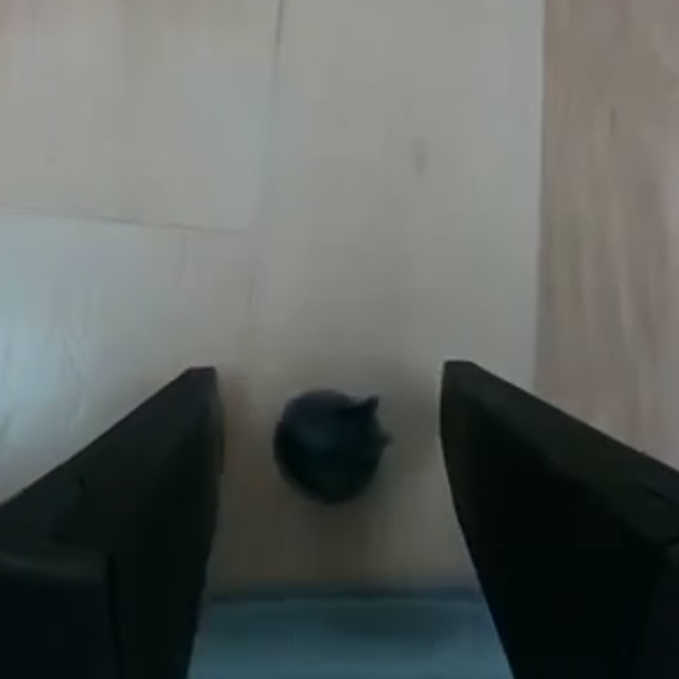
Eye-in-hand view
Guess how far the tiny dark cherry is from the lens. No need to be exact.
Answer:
It's about 10 cm away.
